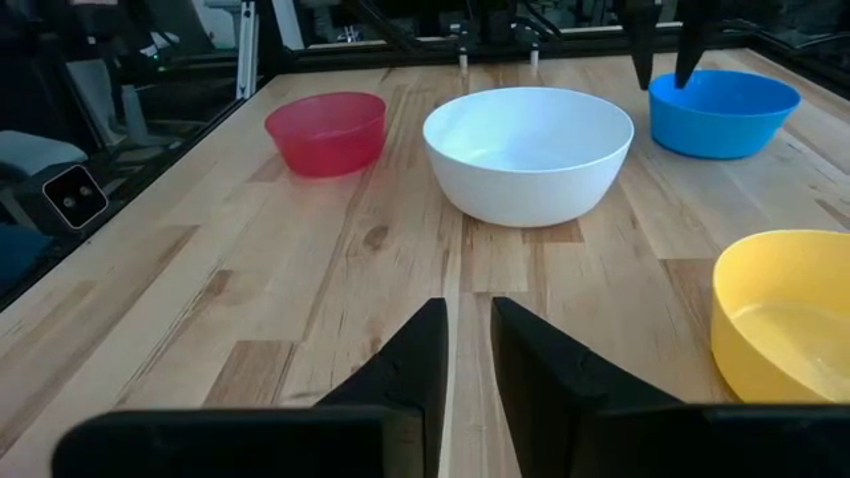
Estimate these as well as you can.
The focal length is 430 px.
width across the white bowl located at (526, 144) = 0.138 metres
